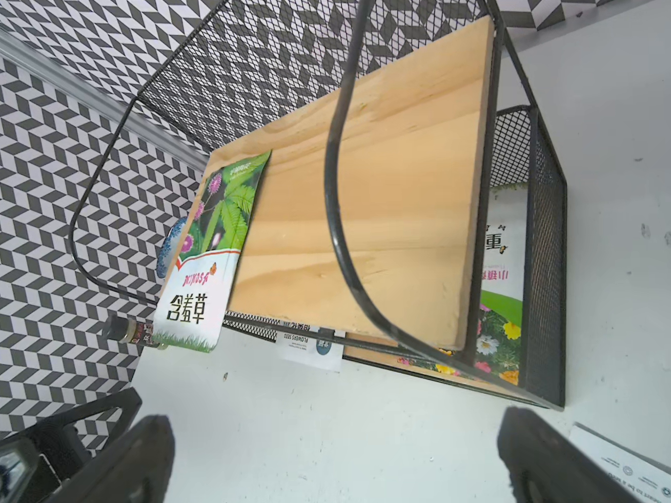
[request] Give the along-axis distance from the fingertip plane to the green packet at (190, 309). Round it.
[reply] around 5 inches
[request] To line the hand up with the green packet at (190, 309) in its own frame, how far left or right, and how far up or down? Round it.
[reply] left: 3 inches, then down: 3 inches
